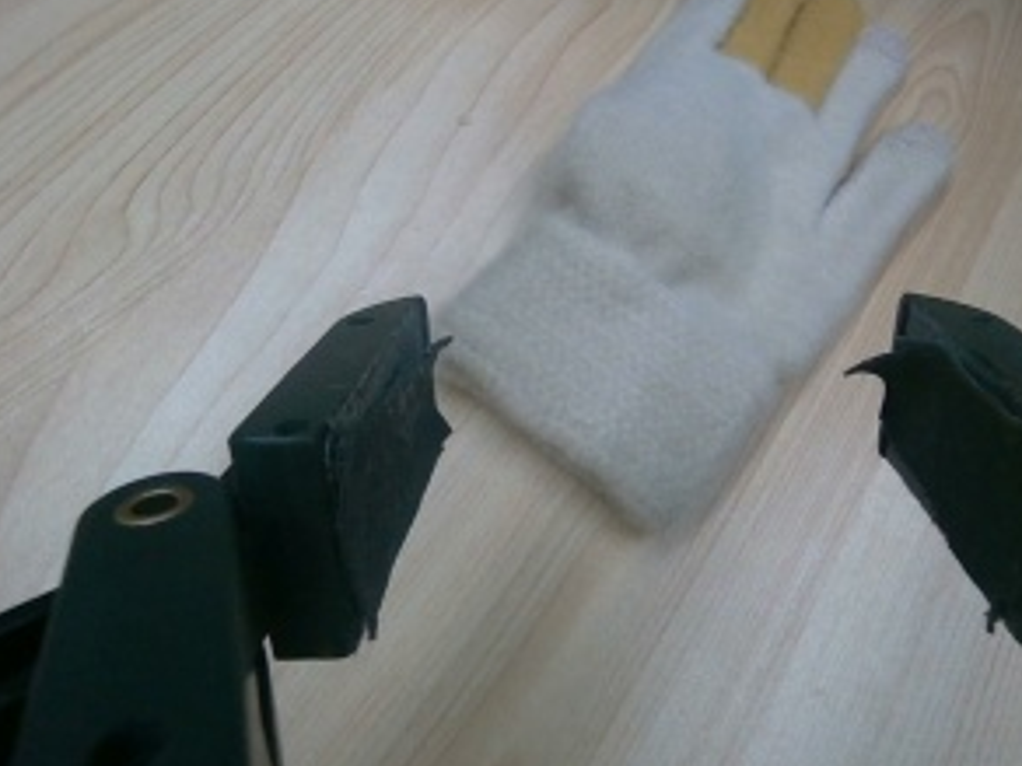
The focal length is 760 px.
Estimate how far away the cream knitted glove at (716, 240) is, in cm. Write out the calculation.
Physical size ~ 9.0 cm
Edge pixels: (572, 134), (834, 328)
Size in pixels = sqrt((834 - 572)**2 + (328 - 134)**2) = 326 px
Distance = focal length * physical size / size in pixels = 760 * 9.0 / 326 = 21.0 cm
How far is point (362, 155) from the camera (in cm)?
21.6
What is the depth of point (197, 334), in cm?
18.6
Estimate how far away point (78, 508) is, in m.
0.164
